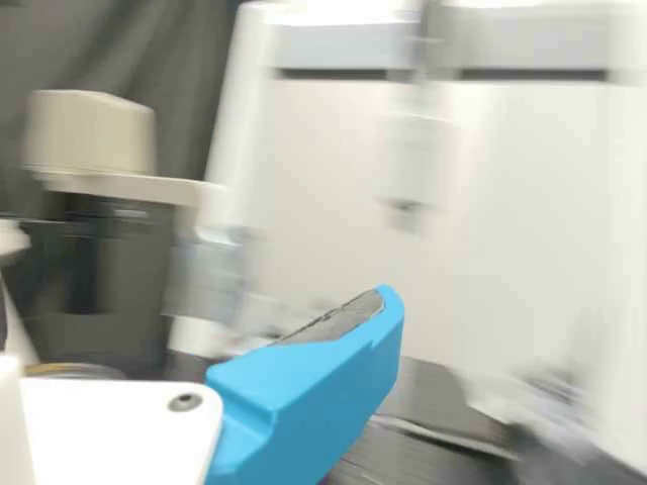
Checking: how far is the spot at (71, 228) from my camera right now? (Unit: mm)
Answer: 403 mm.
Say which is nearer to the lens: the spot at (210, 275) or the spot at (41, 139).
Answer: The spot at (210, 275).
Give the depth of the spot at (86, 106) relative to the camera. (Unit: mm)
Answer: 366 mm.
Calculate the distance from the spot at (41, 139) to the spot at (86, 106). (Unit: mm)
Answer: 54 mm.
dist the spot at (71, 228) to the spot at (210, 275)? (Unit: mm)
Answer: 169 mm.
